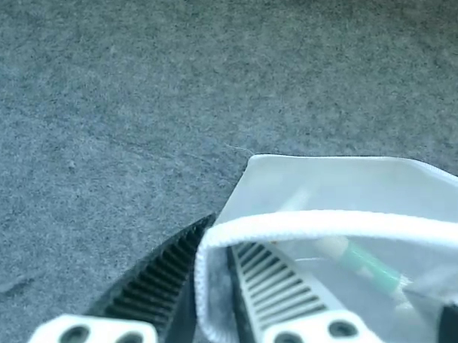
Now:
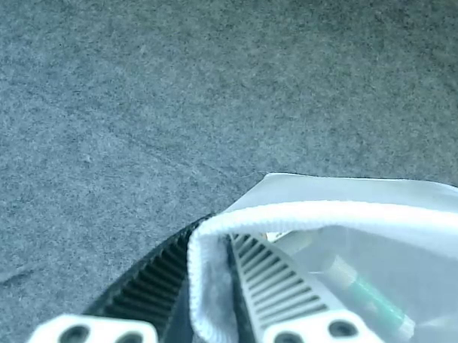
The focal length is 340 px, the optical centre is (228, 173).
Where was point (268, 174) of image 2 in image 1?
[252, 157]
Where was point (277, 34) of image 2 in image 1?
[244, 16]
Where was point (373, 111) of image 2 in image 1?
[348, 79]
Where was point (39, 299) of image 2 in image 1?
[43, 306]
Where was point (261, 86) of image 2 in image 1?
[234, 69]
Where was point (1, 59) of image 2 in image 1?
out of view
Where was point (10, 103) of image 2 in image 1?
out of view
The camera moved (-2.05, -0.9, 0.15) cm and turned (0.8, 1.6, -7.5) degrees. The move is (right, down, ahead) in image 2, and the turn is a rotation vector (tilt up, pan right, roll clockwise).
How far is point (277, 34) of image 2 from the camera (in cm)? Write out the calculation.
In image 1: (244, 16)
Lens distortion: small
Without the rotation = (244, 16) rotated by (-0.8, -1.6, 7.5) degrees = (254, 25)
Disparity in x = 254 − 277 = -23 px
Pixels from centre = 254 − 228 = 26 px
Depth = (focal length × move right − pixels from centre × move ahead) / disparity = (340 × (-2.05) − 26 × 0.15) / (-23) = (-697 − 3.9) / (-23) = -700.9 / (-23) = 30.5 cm
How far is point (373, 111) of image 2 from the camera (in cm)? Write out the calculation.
In image 1: (348, 79)
Lens distortion: small
Without the rotation = (348, 79) rotated by (-0.8, -1.6, 7.5) degrees = (348, 101)
Disparity in x = 348 − 373 = -25 px
Pixels from centre = 348 − 228 = 120 px
Depth = (focal length × move right − pixels from centre × move ahead) / disparity = (340 × (-2.05) − 120 × 0.15) / (-25) = (-697 − 18) / (-25) = -715 / (-25) = 28.6 cm
